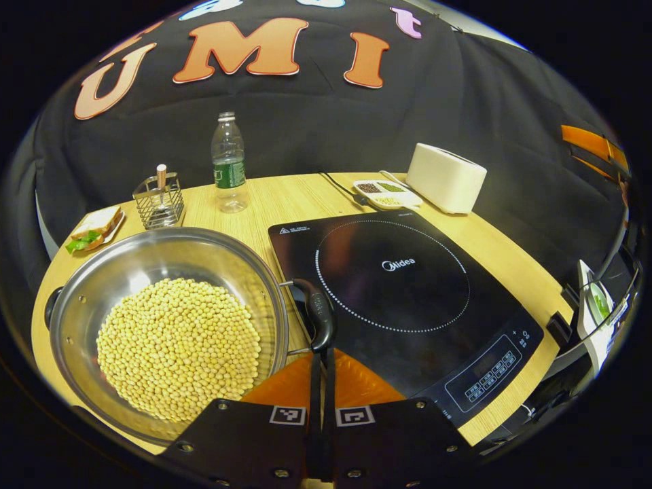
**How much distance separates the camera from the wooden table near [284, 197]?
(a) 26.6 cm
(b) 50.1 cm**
(b)

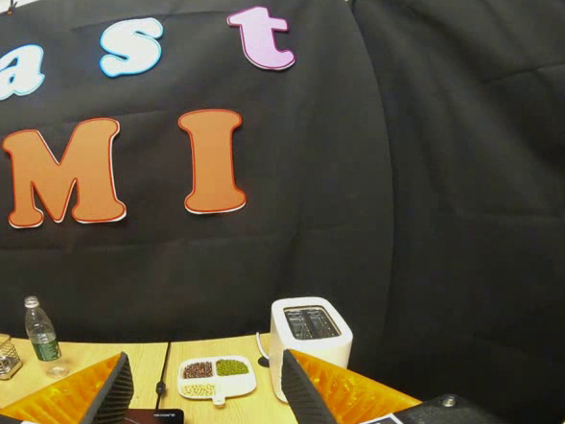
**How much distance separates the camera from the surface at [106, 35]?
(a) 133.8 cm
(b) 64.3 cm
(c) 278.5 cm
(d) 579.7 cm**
(b)

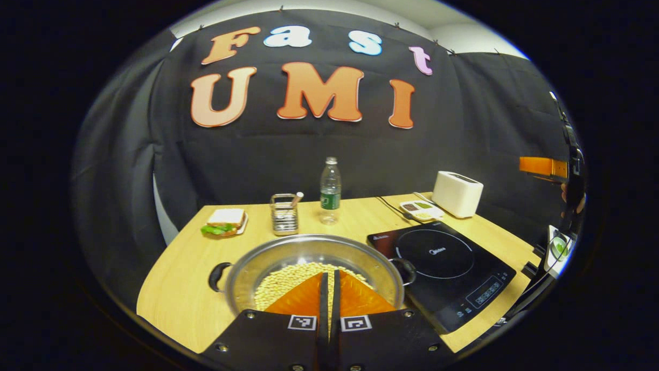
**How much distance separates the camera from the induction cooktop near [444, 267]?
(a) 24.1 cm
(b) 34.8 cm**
(a)

